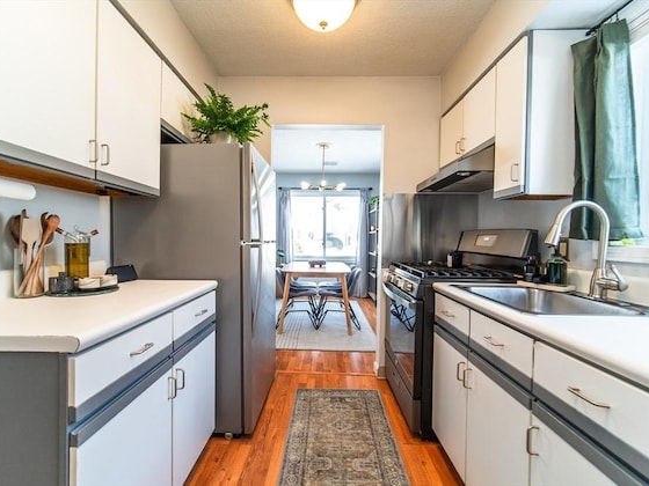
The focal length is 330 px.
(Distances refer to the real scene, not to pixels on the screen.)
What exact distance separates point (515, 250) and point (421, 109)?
4.60 feet

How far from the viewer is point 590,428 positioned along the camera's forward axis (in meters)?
0.76

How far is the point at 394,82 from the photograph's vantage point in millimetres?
2685

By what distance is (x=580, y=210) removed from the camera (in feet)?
4.78

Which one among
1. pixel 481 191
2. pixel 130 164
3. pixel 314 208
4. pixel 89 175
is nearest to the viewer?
pixel 89 175

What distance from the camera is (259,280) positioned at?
1.95 metres

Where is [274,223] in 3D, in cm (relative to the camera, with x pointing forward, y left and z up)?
(249, 38, 15)

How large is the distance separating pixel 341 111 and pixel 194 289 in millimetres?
1906

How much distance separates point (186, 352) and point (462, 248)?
2074 millimetres

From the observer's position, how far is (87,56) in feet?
3.91

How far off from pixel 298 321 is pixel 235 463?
2809 millimetres

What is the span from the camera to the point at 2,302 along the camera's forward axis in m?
1.12

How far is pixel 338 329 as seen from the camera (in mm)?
4093

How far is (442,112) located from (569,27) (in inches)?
45.4

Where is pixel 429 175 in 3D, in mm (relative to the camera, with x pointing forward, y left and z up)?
(2692, -862, 557)

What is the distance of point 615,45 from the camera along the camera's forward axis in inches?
54.6

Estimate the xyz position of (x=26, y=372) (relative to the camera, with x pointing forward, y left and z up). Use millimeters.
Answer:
(779, 705, -305)

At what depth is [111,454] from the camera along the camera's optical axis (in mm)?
898

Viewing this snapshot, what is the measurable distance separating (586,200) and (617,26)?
2.50 ft

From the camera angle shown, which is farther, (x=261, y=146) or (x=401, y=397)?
(x=261, y=146)

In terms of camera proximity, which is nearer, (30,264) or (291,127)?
(30,264)

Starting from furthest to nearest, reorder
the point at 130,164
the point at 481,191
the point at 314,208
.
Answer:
the point at 314,208, the point at 481,191, the point at 130,164

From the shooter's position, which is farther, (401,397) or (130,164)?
(401,397)
